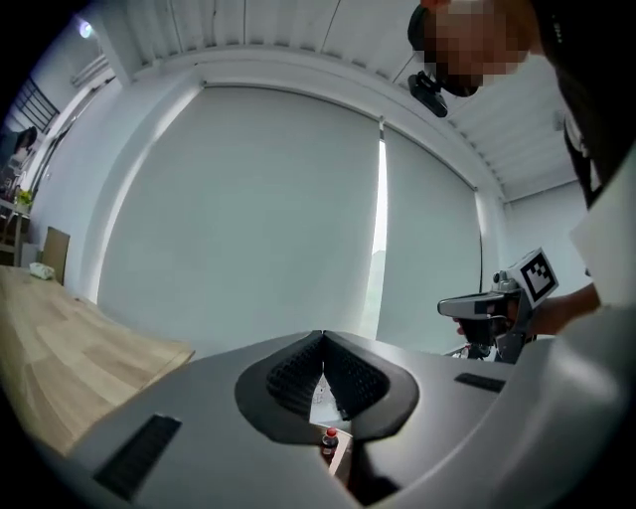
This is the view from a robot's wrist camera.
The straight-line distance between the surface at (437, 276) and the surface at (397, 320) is 54.1cm.
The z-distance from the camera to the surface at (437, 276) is 105.2cm.
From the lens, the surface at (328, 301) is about 81.3cm away.
